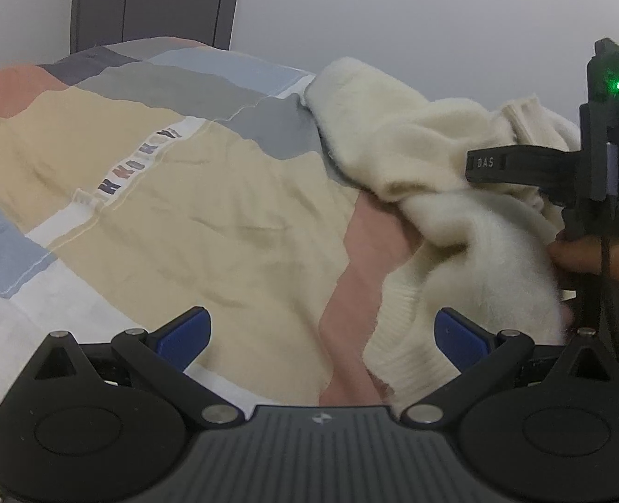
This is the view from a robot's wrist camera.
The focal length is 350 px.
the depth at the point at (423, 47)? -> About 105.0 centimeters
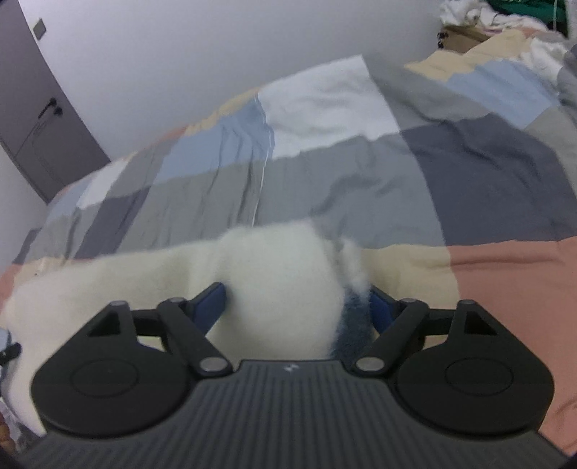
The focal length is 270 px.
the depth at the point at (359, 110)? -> About 31.2 centimeters
